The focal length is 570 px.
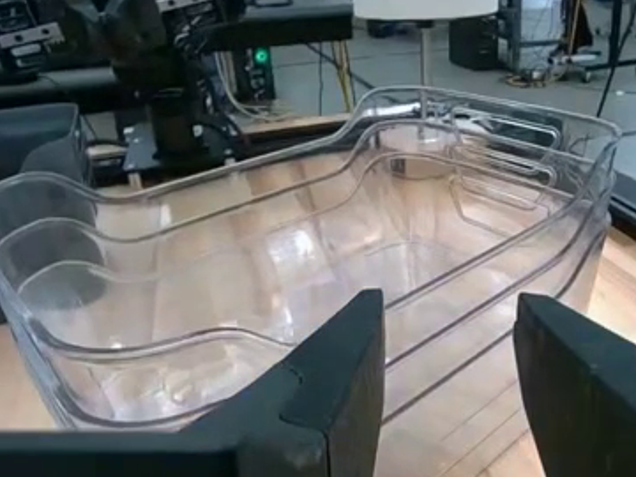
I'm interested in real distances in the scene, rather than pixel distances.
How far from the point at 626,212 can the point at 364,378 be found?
450 mm

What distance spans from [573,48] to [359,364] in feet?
14.406

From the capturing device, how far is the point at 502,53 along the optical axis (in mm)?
4077

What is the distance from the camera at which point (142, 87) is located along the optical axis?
65.5 centimetres

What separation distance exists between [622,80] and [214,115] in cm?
380.5

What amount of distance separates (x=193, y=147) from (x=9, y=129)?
223 millimetres

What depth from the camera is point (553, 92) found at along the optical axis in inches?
140.36

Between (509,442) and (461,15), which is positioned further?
(461,15)

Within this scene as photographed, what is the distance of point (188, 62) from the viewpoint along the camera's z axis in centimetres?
64.3

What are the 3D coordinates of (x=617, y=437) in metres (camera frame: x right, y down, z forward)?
(0.036, 0.024, 0.064)

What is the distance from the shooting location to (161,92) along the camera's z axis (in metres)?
0.669

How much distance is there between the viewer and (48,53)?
0.506 metres

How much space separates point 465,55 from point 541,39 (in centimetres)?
57.3

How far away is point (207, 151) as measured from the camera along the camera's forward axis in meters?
0.711

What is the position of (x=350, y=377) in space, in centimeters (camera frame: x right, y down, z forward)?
(0.4, 1.7, 7.0)

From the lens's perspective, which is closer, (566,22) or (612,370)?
(612,370)

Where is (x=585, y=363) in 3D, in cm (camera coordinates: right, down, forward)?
(3.5, 1.6, 7.1)

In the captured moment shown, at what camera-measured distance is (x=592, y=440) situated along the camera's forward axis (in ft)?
0.231

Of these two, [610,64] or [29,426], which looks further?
[610,64]

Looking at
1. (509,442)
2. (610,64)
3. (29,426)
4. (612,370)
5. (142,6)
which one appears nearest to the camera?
(612,370)

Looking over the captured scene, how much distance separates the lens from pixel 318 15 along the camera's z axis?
951 millimetres

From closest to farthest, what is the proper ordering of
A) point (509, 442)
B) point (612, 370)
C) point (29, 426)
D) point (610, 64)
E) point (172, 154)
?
point (612, 370) < point (509, 442) < point (29, 426) < point (172, 154) < point (610, 64)

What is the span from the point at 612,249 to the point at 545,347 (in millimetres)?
402
